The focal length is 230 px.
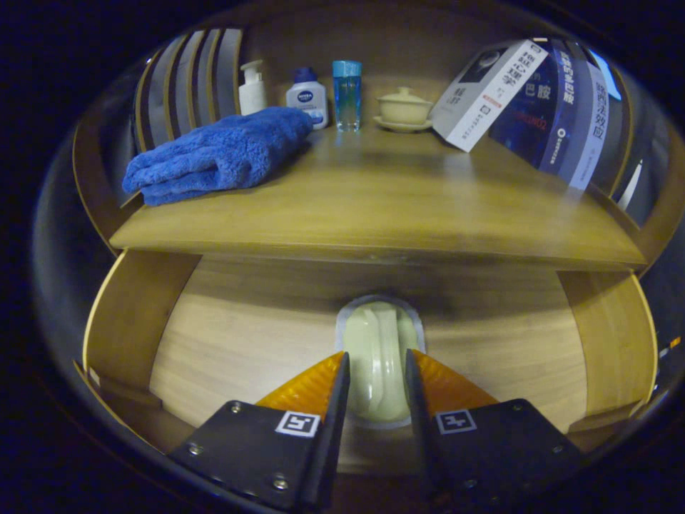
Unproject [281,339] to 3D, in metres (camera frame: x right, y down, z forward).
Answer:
(-0.059, 0.086, 0.201)

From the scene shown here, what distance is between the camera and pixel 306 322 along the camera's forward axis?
0.212 metres

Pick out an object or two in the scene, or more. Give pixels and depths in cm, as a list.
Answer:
- open drawer (239, 343): 20.0 cm
- lidded cup (404, 108): 23.4 cm

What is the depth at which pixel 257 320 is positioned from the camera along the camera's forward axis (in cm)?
21.7

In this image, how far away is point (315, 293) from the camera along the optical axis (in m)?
0.234

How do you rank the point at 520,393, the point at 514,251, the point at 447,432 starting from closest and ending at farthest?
the point at 447,432 → the point at 514,251 → the point at 520,393

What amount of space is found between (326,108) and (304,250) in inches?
12.24

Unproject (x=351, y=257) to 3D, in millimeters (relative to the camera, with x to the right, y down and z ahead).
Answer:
(4, 0, 112)

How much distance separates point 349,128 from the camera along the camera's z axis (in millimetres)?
293

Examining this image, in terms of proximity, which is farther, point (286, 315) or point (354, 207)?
point (286, 315)

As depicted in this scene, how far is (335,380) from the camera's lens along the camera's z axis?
4.10 inches

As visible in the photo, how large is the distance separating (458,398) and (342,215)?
0.120 m

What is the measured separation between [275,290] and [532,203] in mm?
259

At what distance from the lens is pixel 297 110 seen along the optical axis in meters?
0.201

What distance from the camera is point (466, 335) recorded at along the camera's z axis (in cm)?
18.1

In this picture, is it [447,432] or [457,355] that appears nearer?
[447,432]

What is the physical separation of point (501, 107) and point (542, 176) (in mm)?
103

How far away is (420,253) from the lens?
0.345 ft
